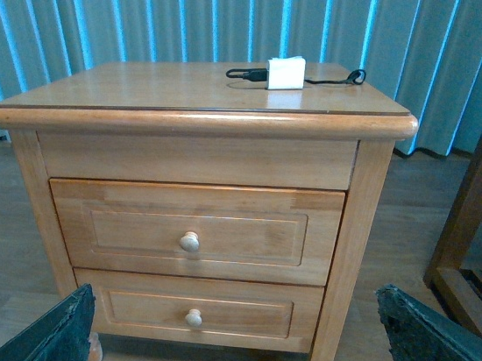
The round wooden knob at pixel (190, 243) is located 35 centimeters from the end effector's fingertips.
For the fingertips to be even with the white charger block at pixel (287, 72), the arm must advance 42 centimeters.
The end effector points straight at the white charger block at pixel (287, 72) after shifting 10 centimeters right and 0 centimeters up.
